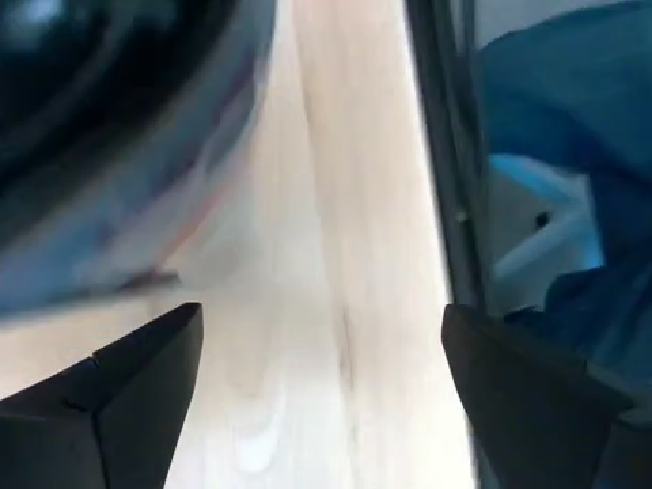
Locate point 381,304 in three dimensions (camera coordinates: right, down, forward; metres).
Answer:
(0.023, 0.025, 0.187)

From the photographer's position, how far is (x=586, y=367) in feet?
0.246

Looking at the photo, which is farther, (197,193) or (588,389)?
(197,193)

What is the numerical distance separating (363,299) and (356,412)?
4.6 cm

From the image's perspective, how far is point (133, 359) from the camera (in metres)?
0.071

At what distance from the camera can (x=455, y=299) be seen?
195 mm

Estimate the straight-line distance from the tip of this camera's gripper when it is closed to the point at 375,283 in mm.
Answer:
80

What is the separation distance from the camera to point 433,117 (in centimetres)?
20.1

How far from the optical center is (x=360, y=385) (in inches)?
7.16

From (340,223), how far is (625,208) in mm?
503

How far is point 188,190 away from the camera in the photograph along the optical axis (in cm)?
17.6

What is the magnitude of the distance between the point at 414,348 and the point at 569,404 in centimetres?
12.2

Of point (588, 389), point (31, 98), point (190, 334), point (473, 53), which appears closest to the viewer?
point (588, 389)

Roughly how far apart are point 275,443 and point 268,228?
0.086 m

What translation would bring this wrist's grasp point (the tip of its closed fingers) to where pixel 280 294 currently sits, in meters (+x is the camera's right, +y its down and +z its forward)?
(-0.019, 0.000, 0.068)

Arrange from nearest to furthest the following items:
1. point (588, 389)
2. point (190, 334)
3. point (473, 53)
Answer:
point (588, 389) → point (190, 334) → point (473, 53)

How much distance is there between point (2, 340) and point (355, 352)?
0.448 ft

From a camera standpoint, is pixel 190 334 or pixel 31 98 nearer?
pixel 190 334

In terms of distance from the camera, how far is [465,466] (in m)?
0.188

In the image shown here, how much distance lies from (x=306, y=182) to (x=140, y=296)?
0.267ft

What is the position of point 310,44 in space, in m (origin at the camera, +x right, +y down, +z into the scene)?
(-0.007, -0.087, 0.192)

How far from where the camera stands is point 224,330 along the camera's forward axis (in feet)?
0.564

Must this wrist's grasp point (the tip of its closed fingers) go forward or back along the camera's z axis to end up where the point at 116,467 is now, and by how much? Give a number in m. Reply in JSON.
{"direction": "back", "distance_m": 0.048}

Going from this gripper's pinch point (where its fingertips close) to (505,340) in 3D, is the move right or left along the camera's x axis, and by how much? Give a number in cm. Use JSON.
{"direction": "right", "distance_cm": 3.3}

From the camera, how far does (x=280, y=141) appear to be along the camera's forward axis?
0.606ft

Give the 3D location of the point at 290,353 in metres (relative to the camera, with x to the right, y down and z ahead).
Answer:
(-0.015, 0.044, 0.177)

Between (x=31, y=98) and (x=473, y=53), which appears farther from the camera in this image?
(x=473, y=53)
